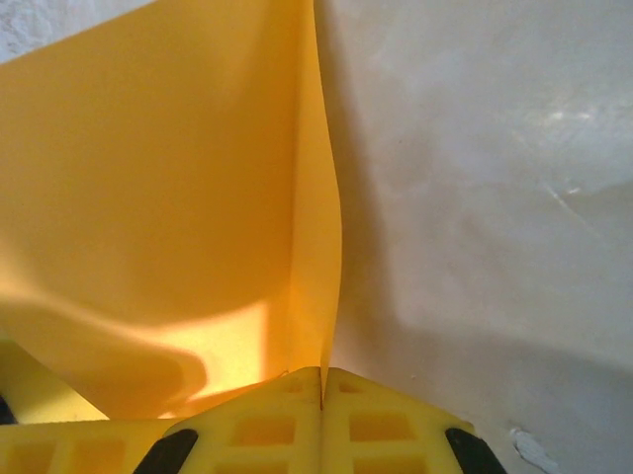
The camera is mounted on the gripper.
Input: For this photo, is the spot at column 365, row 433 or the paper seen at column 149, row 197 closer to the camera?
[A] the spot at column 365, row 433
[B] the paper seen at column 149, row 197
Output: A
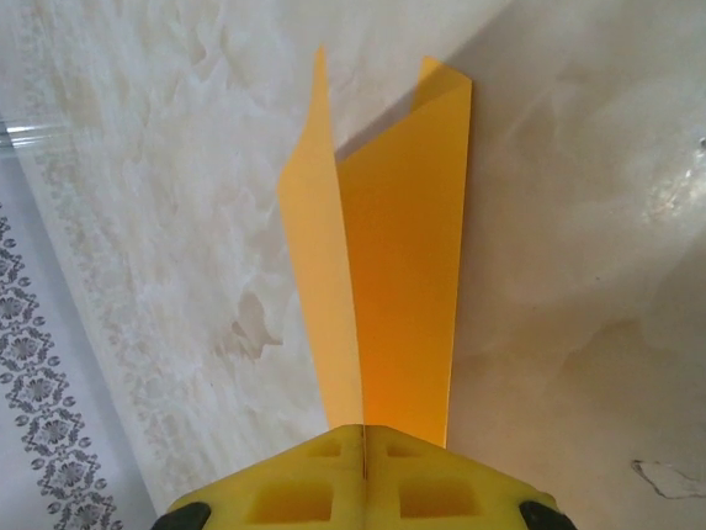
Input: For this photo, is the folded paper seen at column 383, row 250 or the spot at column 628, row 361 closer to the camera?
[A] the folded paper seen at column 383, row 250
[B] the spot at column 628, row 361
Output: B
